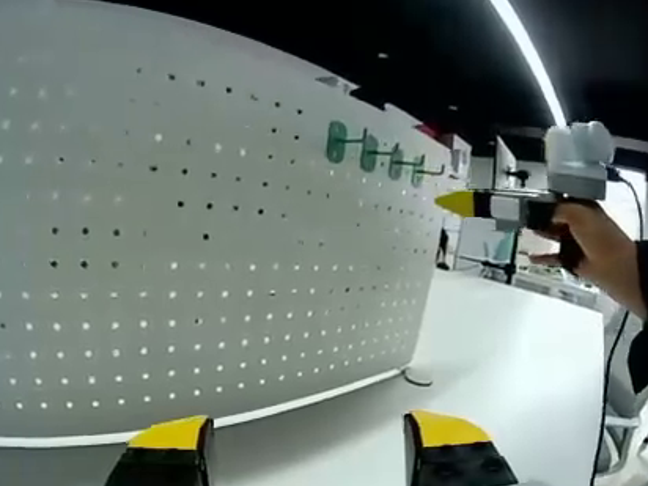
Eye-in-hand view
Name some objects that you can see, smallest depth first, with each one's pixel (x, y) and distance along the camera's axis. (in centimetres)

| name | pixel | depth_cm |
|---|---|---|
| green plastic hook | [337, 132] | 33.2 |
| green plastic hook | [370, 153] | 36.7 |
| green plastic hook | [395, 164] | 39.8 |

